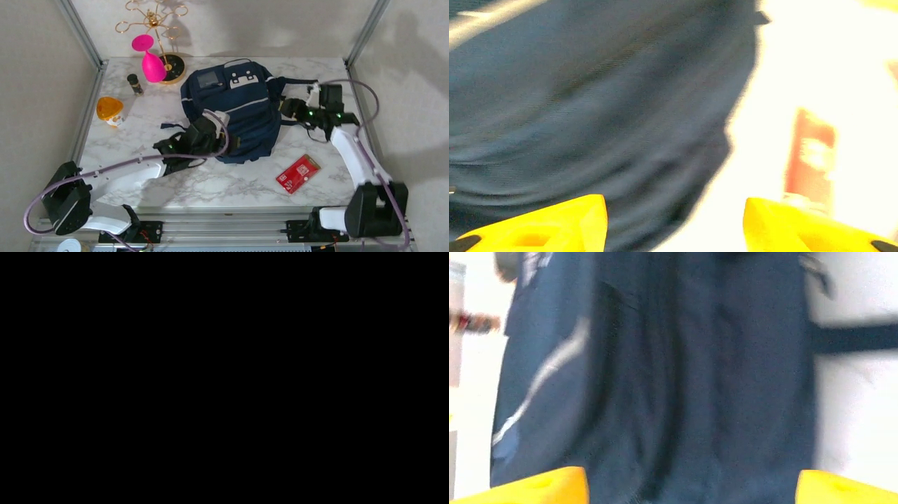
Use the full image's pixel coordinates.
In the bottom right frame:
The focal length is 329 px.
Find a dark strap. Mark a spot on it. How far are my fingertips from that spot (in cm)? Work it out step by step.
Where the fingertips would meet: pixel (692, 486), depth: about 9.3 cm
Dark strap: pixel (883, 336), depth: about 21.7 cm
Ahead = object depth - fingertip depth = 21.7 - 9.3 = 12.4 cm
Right of the fingertips: about 12.8 cm
Down from the fingertips: about -5.1 cm
Distance = sqrt(ahead^2 + right^2 + down^2) = sqrt(12.4^2 + 12.8^2 + (-5.1)^2) = 18.5 cm
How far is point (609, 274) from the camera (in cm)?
18.1
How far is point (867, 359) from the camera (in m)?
0.22
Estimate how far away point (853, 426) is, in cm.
22.3
